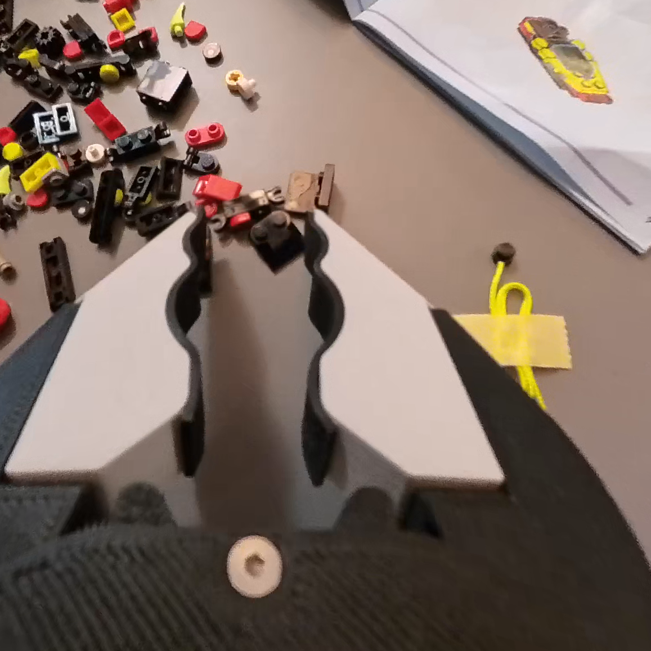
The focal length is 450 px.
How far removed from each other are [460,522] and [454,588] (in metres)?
0.01

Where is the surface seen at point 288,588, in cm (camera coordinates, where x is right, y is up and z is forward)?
(-0.5, -2.7, 5.4)

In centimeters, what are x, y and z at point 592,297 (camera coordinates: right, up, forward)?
(8.1, 1.2, 15.7)

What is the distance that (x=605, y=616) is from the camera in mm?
61

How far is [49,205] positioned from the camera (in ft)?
0.53

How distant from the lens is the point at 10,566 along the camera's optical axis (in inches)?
1.96

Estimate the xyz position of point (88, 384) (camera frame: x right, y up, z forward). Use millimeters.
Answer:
(-40, -9, 73)

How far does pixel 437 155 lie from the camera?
16.5cm

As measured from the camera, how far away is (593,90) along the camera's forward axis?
163mm

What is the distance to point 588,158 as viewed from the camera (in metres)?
0.15

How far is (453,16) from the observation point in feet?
0.55

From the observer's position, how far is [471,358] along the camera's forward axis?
88 millimetres

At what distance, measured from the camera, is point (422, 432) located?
7.5 cm
